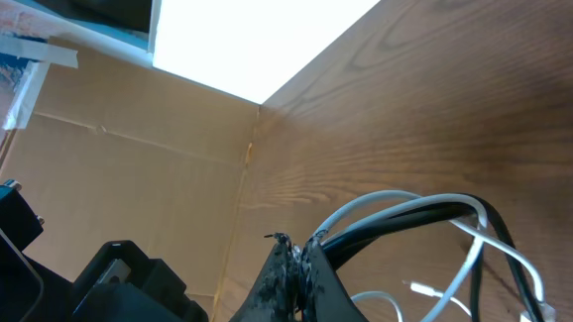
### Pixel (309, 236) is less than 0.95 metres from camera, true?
Yes

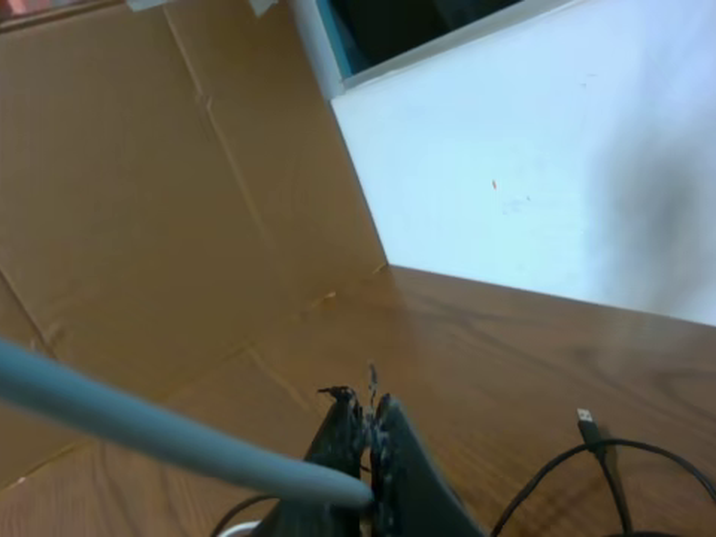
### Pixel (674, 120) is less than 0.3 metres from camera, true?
No

